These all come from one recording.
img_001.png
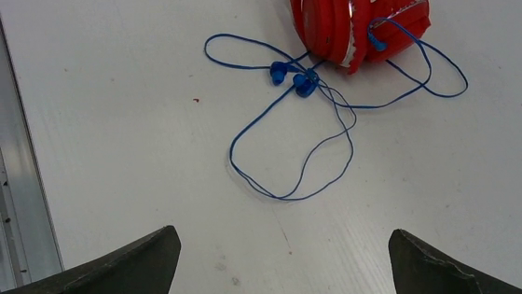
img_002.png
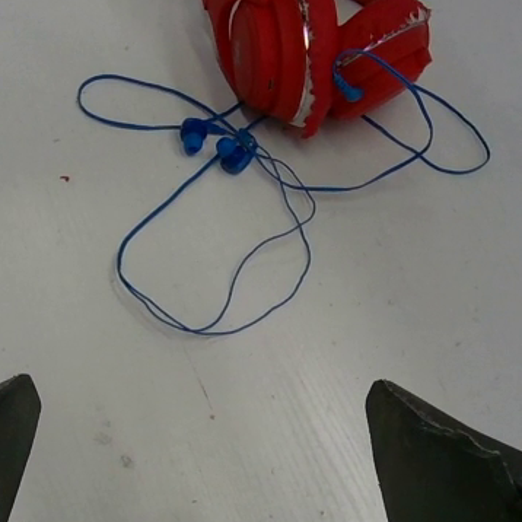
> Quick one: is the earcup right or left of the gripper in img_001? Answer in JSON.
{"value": "right"}
